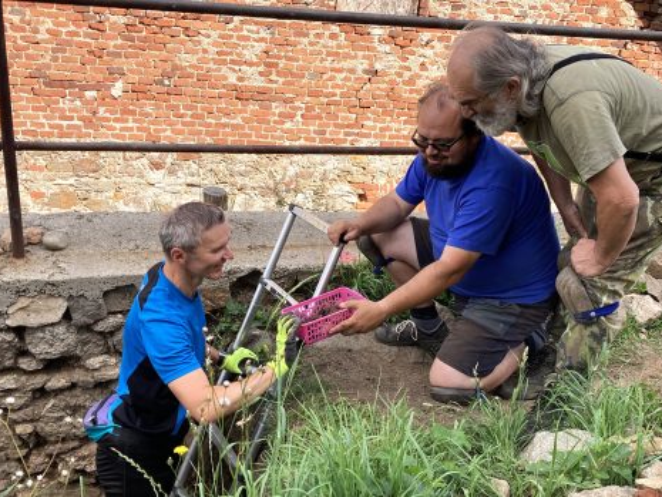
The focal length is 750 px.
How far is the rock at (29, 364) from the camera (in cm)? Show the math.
Edge pixels: (17, 358), (43, 367)
Real size ≈ 13.2 cm
Size in pixels = √((43 - 17)² + (367 - 358)²) = 28 px
Distance from the camera = focal length · real size / size in pixels = 750 · 13.2 / 28 = 353.6 cm
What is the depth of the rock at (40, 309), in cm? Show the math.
Edge pixels: (5, 314), (67, 308)
Real size ≈ 28.7 cm
Size in pixels = √((67 - 5)² + (314 - 308)²) = 62 px
Distance from the camera = focal length · real size / size in pixels = 750 · 28.7 / 62 = 347.2 cm
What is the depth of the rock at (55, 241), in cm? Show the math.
Edge pixels: (41, 240), (69, 240)
Real size ≈ 13.3 cm
Size in pixels = 69 - 41 = 28 px
Distance from the camera = focal length · real size / size in pixels = 750 · 13.3 / 28 = 356.2 cm
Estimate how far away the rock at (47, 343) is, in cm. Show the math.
Edge pixels: (25, 347), (78, 336)
Real size ≈ 26.0 cm
Size in pixels = √((78 - 25)² + (347 - 336)²) = 54 px
Distance from the camera = focal length · real size / size in pixels = 750 · 26.0 / 54 = 361.1 cm
